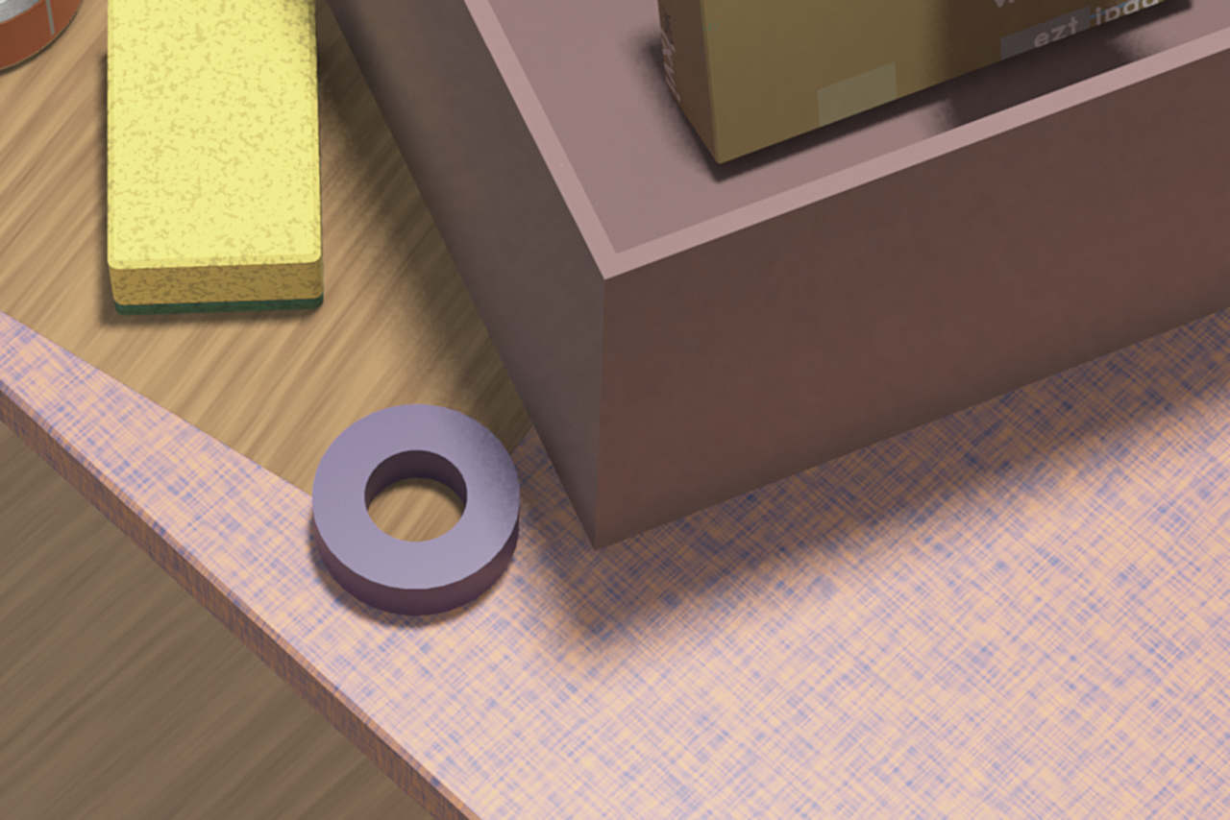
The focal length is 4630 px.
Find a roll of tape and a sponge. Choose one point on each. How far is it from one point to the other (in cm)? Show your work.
Roll of tape: pixel (407, 455), depth ≈ 143.7 cm
Sponge: pixel (213, 156), depth ≈ 146.7 cm
Offset across the image ≈ 11.3 cm
Depth offset = 146.7 − 143.7 = 3.0 cm
Straight-line distance = √(offset across the image² + depth offset²) = √(11.3² + 3.0²) = 11.7 cm
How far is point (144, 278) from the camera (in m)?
1.46
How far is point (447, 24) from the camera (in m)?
1.37
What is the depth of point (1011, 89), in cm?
152.0
